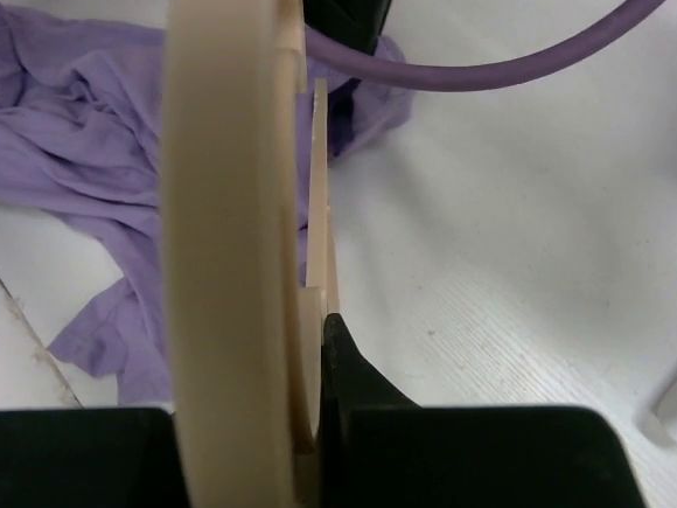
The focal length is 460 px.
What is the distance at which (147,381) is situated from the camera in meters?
0.340

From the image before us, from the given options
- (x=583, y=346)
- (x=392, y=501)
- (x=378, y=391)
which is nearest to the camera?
(x=392, y=501)

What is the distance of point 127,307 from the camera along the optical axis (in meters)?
0.343

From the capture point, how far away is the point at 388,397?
0.081 metres

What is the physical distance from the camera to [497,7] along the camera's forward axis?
418mm

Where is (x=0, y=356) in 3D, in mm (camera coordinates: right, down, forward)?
(-274, 83, 364)

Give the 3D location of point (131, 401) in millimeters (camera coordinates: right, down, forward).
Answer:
(-158, 112, 344)

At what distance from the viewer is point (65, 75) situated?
0.391 meters

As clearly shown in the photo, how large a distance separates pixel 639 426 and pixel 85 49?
54.6cm

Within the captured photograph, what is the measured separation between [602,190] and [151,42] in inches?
16.32

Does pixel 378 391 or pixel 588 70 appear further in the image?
pixel 588 70

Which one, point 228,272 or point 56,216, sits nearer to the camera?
point 228,272

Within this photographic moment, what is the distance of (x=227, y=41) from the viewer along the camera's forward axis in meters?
0.042

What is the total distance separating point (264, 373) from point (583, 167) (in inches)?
15.57

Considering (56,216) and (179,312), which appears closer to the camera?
(179,312)

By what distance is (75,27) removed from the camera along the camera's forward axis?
1.444ft

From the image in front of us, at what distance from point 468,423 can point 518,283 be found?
0.340 m

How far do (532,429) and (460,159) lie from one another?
369 millimetres

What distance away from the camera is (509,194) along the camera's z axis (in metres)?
0.368

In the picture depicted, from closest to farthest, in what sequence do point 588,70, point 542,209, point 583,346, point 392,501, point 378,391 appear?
point 392,501 < point 378,391 < point 583,346 < point 542,209 < point 588,70

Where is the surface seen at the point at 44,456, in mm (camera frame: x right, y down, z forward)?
(-20, 14, 31)

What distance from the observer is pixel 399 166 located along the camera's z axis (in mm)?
383

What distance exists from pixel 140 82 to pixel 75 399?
0.258 meters
